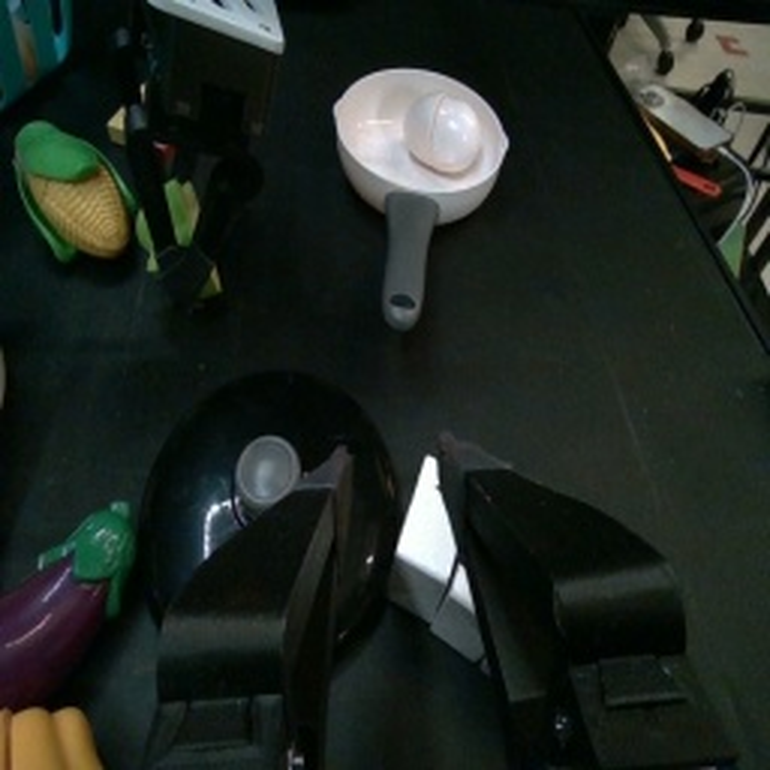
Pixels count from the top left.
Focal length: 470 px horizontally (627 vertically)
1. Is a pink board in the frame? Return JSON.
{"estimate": false}
2. Locate the egg with one point. Return JSON.
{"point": [419, 136]}
